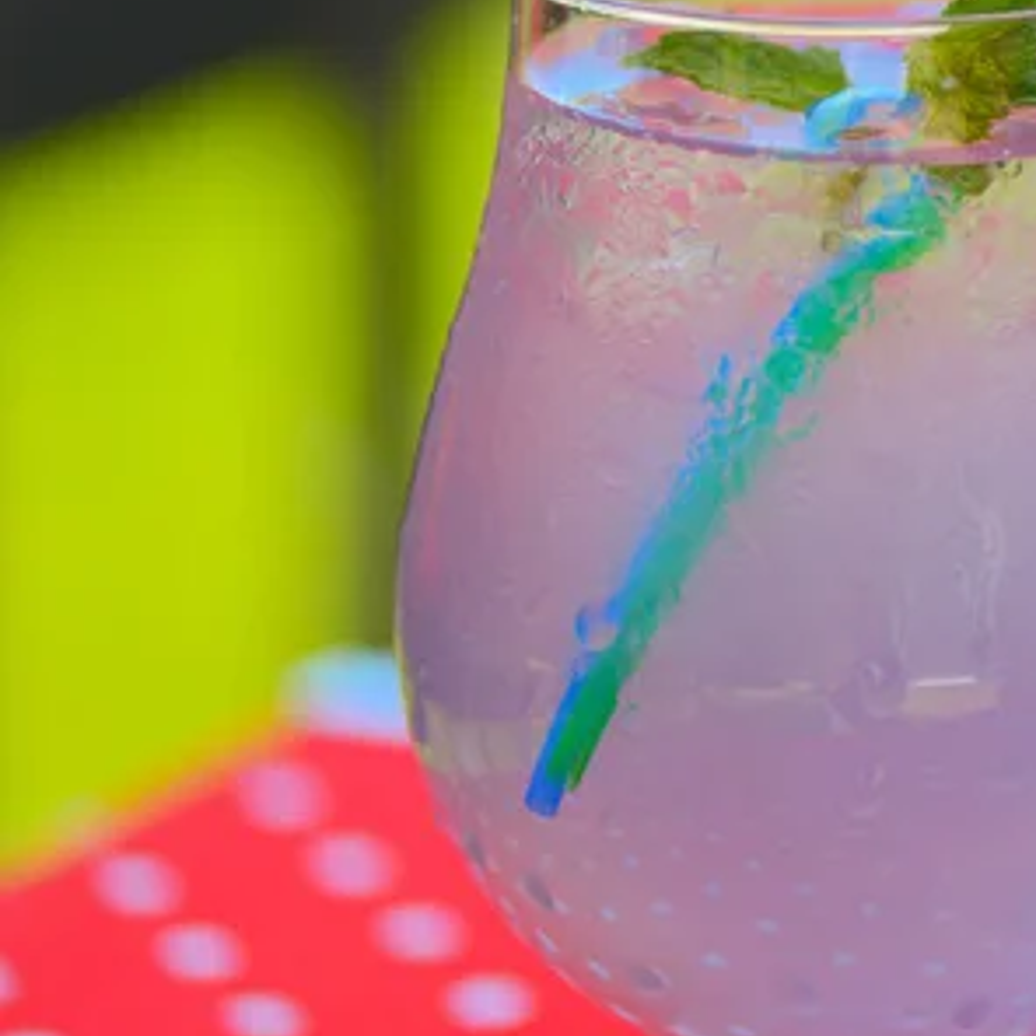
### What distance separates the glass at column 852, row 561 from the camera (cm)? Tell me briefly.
55.7 centimeters.

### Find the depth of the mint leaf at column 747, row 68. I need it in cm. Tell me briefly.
That's 55.7 centimeters.

